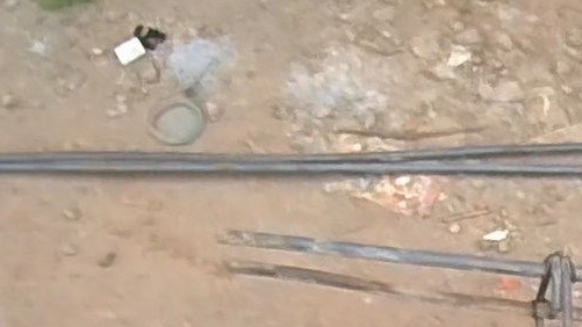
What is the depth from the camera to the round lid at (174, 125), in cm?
86.7
